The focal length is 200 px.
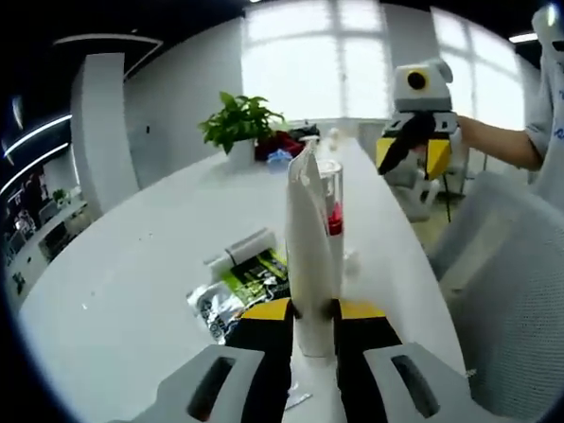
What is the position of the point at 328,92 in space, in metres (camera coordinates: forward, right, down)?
(1.880, 0.477, -1.315)

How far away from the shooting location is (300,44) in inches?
65.76

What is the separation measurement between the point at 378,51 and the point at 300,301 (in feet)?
8.383

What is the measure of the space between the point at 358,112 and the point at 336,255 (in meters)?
2.247

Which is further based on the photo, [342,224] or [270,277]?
[270,277]

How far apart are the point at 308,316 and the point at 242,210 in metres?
0.405

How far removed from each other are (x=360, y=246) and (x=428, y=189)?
1.153 metres

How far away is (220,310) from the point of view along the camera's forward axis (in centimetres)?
22.2

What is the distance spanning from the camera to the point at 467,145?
0.650 feet

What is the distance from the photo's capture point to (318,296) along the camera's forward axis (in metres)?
0.097

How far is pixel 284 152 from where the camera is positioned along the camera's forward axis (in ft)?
2.593

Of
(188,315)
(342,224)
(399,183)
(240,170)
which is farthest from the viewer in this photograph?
(399,183)

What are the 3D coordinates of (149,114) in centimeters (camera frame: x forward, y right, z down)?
(222.6, -201.4, -140.3)

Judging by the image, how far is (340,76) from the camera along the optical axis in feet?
5.806

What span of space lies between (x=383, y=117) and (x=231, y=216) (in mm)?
2168

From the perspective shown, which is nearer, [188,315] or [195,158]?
[188,315]

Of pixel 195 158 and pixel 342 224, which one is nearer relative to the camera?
pixel 342 224

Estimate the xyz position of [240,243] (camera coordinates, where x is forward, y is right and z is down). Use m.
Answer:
(0.305, -0.065, 0.049)

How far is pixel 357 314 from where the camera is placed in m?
0.082

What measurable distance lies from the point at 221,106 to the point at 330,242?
247.7 centimetres

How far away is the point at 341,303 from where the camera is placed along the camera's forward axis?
0.314ft

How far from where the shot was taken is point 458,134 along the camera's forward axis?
137 mm

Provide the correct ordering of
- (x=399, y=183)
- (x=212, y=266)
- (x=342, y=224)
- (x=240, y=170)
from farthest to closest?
(x=399, y=183)
(x=240, y=170)
(x=212, y=266)
(x=342, y=224)
